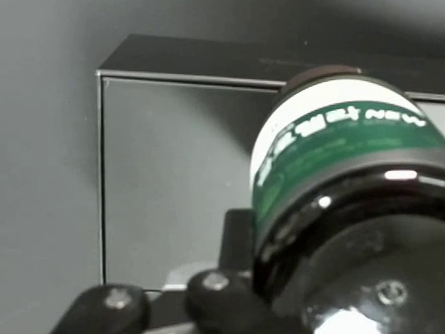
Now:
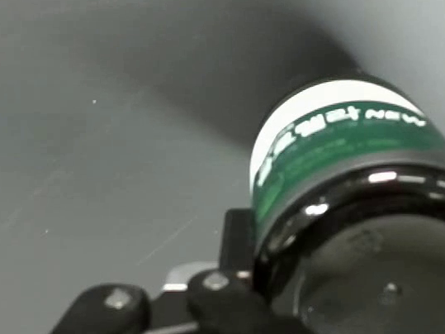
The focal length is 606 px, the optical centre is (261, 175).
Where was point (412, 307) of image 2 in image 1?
moved
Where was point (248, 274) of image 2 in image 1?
on the gripper
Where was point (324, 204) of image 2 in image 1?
moved
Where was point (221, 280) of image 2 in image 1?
on the gripper
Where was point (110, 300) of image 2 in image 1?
on the gripper
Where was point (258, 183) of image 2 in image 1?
moved
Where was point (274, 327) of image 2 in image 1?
on the gripper
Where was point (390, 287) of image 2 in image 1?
moved
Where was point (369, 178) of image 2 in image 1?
moved
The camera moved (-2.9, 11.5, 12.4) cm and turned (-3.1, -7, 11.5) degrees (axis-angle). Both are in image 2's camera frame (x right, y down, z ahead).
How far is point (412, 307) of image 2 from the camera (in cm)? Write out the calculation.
Same point in image 1: it moved, so can't triangulate
Estimated depth ~ 13.5 cm
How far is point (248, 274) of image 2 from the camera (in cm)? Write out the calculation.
Same point in image 1: it moves with the camera, so can't triangulate
Estimated depth ~ 12.9 cm
